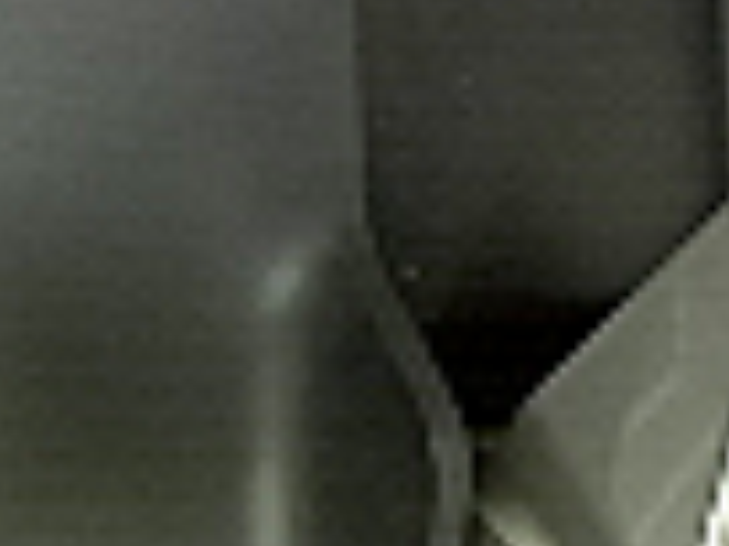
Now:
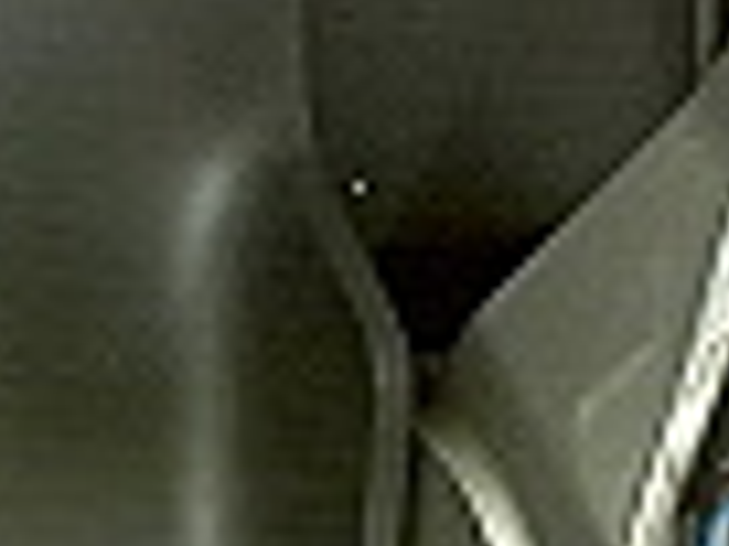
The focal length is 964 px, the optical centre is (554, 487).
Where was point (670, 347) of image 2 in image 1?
[713, 438]
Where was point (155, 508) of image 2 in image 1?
out of view
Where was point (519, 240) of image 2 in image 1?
[558, 307]
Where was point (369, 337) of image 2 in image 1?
[429, 419]
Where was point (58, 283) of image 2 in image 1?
[140, 380]
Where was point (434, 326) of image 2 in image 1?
[487, 401]
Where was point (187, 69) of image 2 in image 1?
[254, 176]
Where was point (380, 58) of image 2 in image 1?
[425, 147]
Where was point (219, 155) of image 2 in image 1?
[284, 252]
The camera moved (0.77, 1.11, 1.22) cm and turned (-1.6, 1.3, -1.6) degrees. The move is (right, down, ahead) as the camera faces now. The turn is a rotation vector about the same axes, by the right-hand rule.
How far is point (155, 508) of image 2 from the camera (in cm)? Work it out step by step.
In image 1: out of view, so can't triangulate
Depth ~ 24.8 cm
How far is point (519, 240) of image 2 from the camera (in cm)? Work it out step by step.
In image 1: (558, 307)
Lens distortion: small
Without the rotation = (558, 307) rotated by (1.6, -1.3, 1.6) degrees = (542, 279)
Disparity in y = 279 - 240 = 39 px
Pixels from centre = 279 - 487 = -208 px
Depth = (focal length * move down - pixels from centre * move ahead) / disparity = (964 * 1.11 - (-208) * 1.22) / 39 = (1070.04 - (-253.76)) / 39 = 1323.8 / 39 = 33.9 cm
